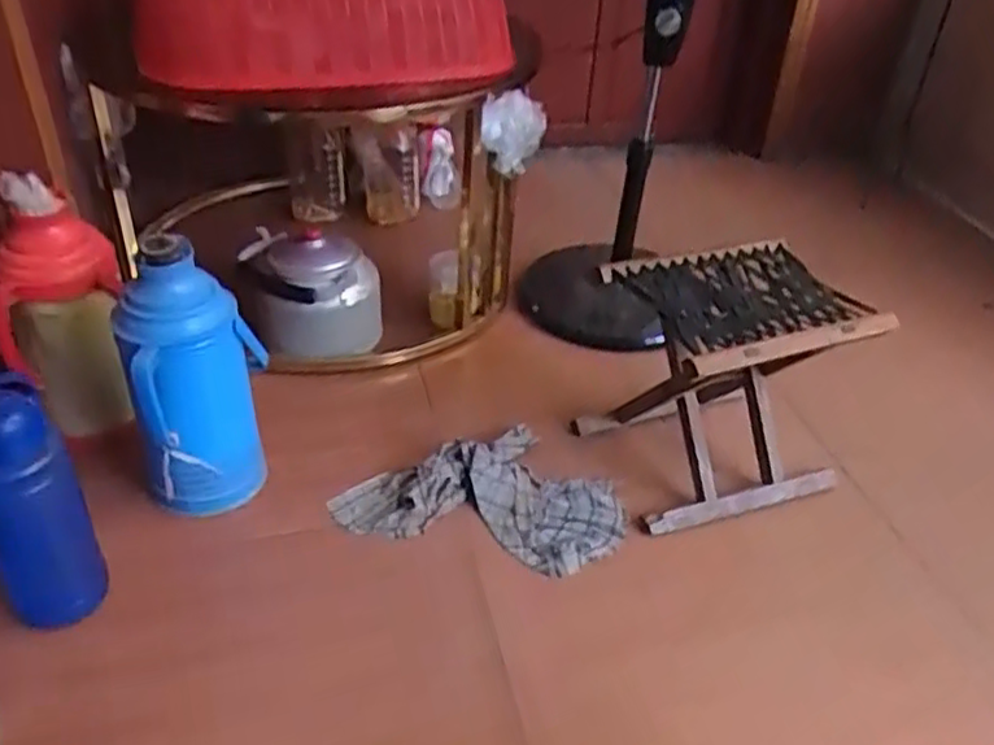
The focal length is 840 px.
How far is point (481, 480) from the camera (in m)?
1.183
